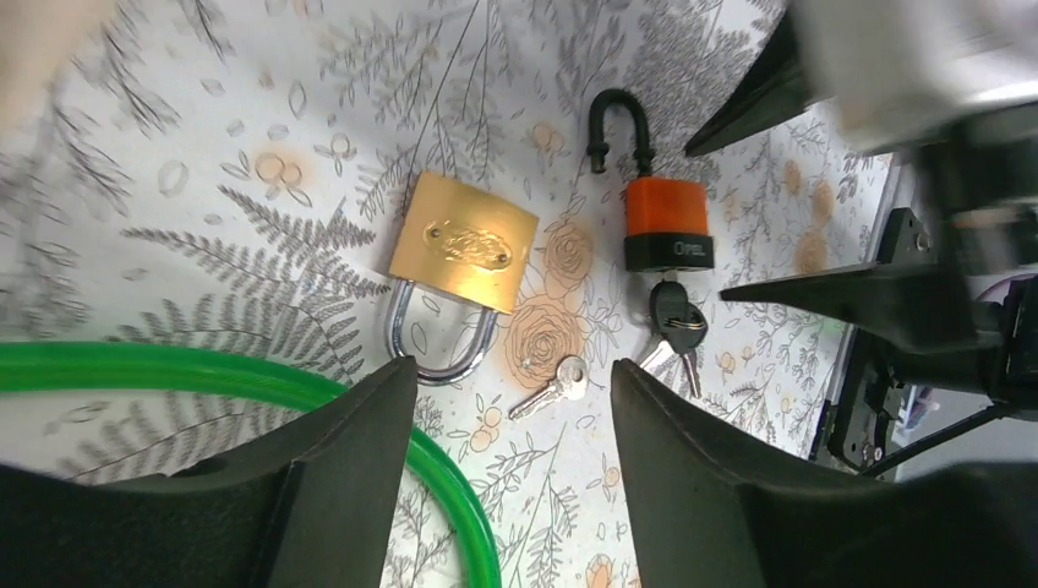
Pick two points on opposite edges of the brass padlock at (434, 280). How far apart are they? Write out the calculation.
Physical size ~ 4.8 cm
Edges: (391, 266), (513, 306)
Size in pixels = sqrt((513 - 391)**2 + (306 - 266)**2) = 128 px
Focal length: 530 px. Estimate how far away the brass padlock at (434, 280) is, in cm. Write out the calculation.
Depth = focal length * physical size / size in pixels = 530 * 4.8 / 128 = 19.9 cm
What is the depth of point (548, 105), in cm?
22.5
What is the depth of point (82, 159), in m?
0.140
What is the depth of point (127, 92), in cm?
14.5
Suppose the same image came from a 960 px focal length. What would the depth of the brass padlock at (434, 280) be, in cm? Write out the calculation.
Depth = focal length * physical size / size in pixels = 960 * 4.8 / 128 = 36.0 cm
